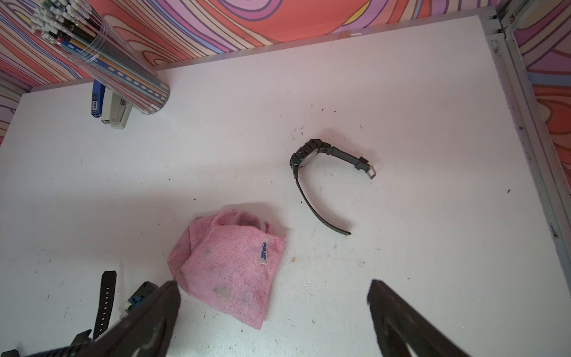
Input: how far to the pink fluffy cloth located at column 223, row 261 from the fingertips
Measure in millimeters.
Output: approx. 213 mm
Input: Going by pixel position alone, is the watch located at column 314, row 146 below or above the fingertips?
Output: above
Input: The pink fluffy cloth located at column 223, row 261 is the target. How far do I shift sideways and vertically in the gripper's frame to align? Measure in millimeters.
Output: left 77 mm; down 138 mm
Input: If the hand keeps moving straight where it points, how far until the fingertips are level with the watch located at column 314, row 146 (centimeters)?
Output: approx. 22.8 cm
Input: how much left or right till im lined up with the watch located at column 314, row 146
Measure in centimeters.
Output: right 5.5 cm
